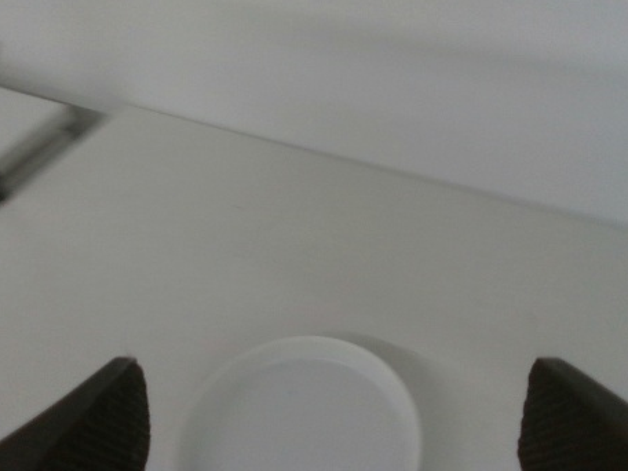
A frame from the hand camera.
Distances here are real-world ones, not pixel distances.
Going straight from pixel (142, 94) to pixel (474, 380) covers 0.581m.
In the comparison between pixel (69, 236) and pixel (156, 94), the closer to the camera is pixel (69, 236).
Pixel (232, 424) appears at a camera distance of 0.503m.
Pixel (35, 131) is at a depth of 0.859m.
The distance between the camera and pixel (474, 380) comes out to 0.495m.
